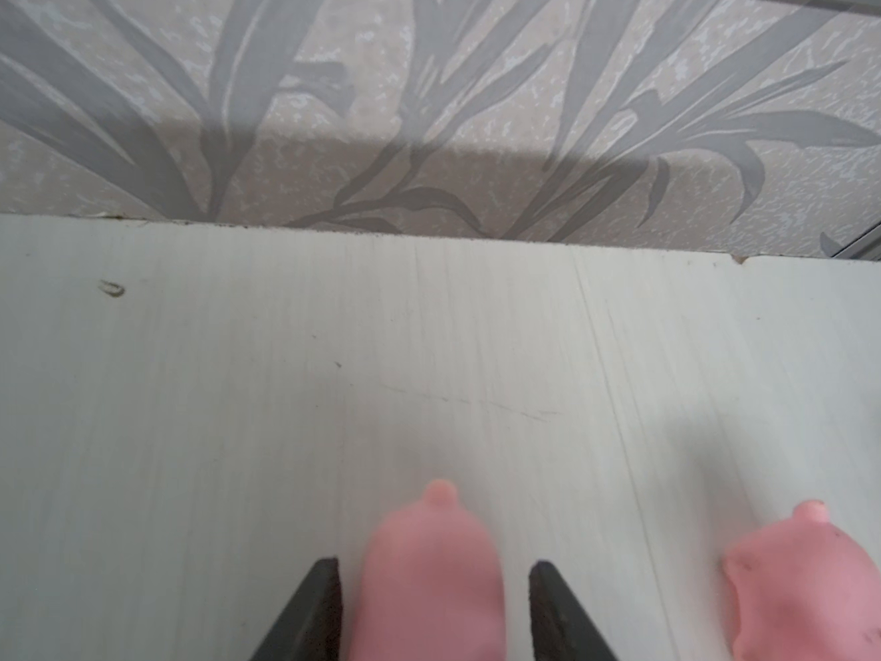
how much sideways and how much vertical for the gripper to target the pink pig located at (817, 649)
About 79mm to the right and 8mm down.
